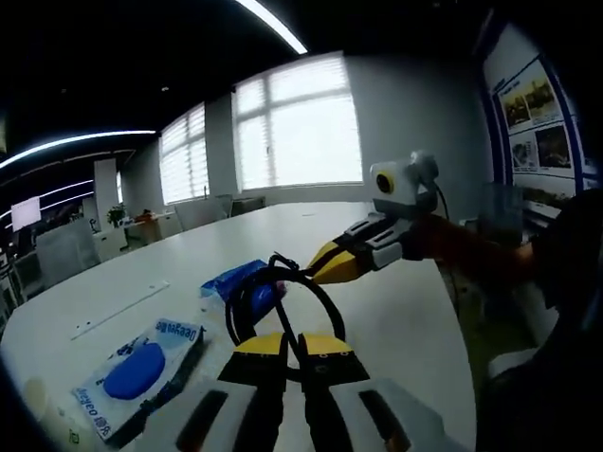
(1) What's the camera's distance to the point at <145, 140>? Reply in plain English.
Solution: Somewhere near 3.76 m.
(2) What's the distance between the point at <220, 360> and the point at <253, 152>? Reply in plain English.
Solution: Roughly 2.79 m.
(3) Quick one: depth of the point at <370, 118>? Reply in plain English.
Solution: About 1.88 m.
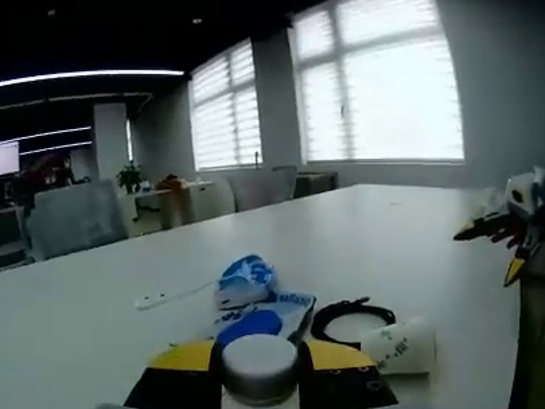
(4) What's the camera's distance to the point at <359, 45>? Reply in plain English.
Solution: Somewhere near 2.39 m.
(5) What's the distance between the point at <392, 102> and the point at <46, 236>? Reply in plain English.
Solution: Roughly 2.76 m.
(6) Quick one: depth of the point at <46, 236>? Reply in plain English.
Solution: About 1.10 m.
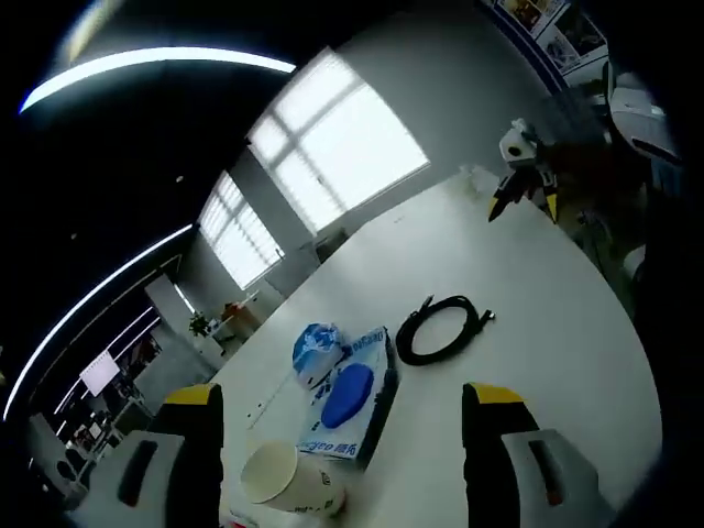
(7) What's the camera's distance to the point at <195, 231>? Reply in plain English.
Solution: Somewhere near 4.25 m.
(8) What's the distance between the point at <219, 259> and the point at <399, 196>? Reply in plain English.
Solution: Roughly 3.88 m.
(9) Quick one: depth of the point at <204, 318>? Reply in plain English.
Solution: About 3.27 m.
